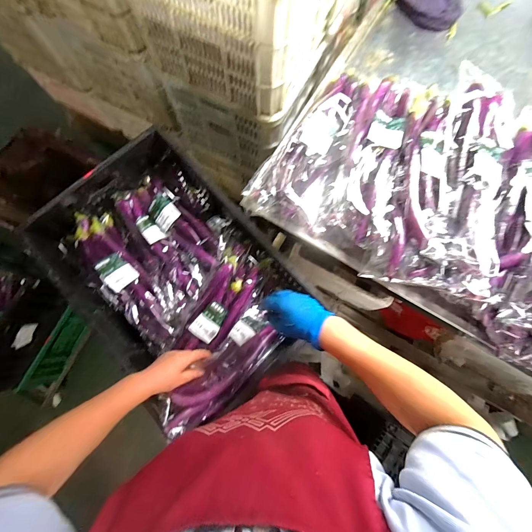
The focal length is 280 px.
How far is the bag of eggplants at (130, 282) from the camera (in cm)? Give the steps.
Edge pixels: (75, 212), (165, 350)
Physical size ≈ 39.7 cm
Size in pixels = √((165 − 75)² + (350 − 212)²) = 165 px
Distance from the camera = focal length × physical size / size in pixels = 280 × 39.7 / 165 = 67.4 cm
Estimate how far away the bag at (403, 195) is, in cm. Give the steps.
Edge pixels: (407, 87), (400, 281)
Physical size ≈ 34.7 cm
Size in pixels = √((407 − 400)² + (281 − 87)²) = 194 px
Distance from the camera = focal length × physical size / size in pixels = 280 × 34.7 / 194 = 50.1 cm
